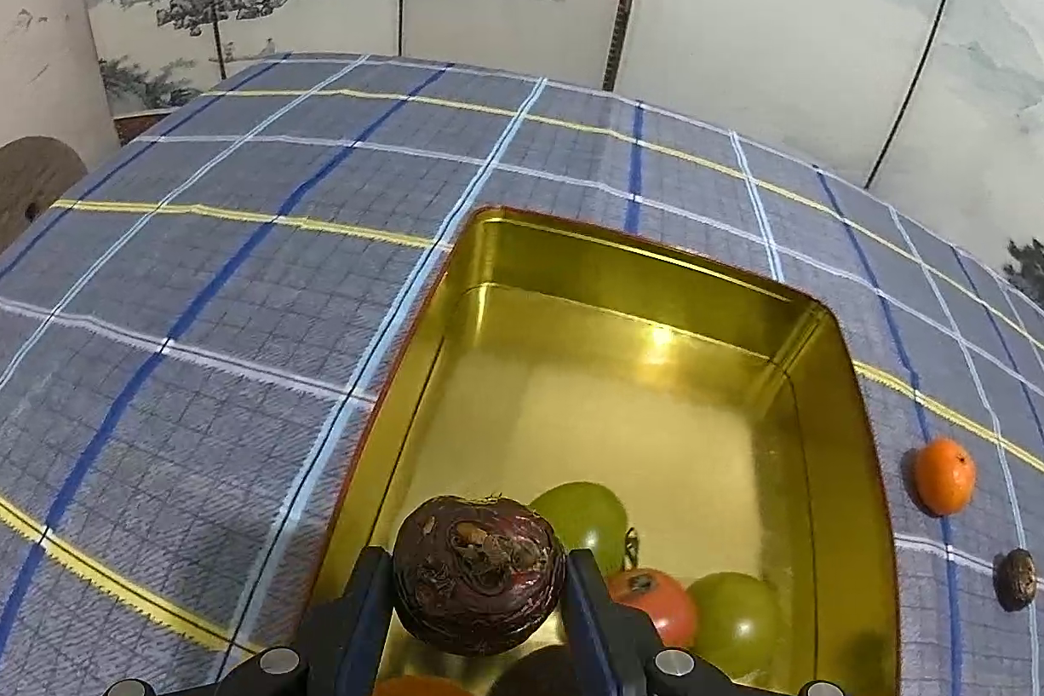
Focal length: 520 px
Which way across the photo must the dark wrinkled fruit near x=478, y=569 be dragged so that it reaches the red tomato near x=653, y=592? Answer right or left.
=> Right
Given a maximum jaw aperture of 0.8 in, is the dark wrinkled fruit near x=478, y=569 narrow enough to be grasped between the jaws?
=> Nope
